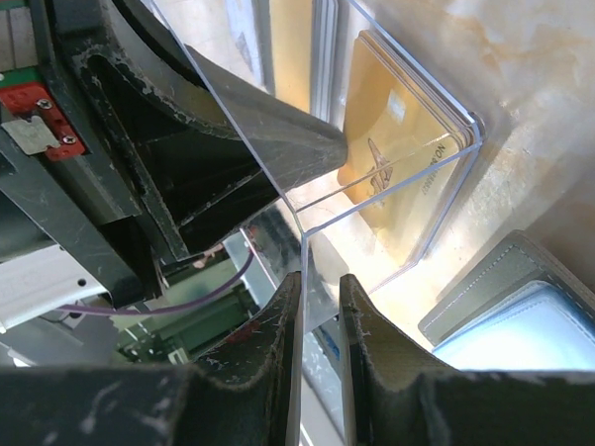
(1) Determine the additional camera distance of the spot at pixel <379, 53> over the spot at pixel <585, 142>. Measure in centimetres.
Solution: 4.6 centimeters.
(2) What is the direct line distance between the spot at pixel <132, 179> and the spot at pixel <379, 53>? Measure in centimetres.
Solution: 8.6 centimeters.
(3) Which is the more faraway one, the spot at pixel <536, 90> or the spot at pixel <211, 216>?
Solution: The spot at pixel <211, 216>.
(4) Work out how far the spot at pixel <585, 142> is from the spot at pixel <547, 333>. Measure in centimetres.
Solution: 5.0 centimeters.
(5) Quick sanity check: the spot at pixel <547, 333> more than 7.8 centimeters out from the camera?
Solution: Yes.
(6) Need to know if the spot at pixel <132, 179> is further from the camera than the spot at pixel <270, 91>.
Solution: No.
(7) How long would a straight line from the spot at pixel <536, 90> to the spot at pixel <270, 91> be? Measure in centimetres.
Solution: 16.6 centimeters.
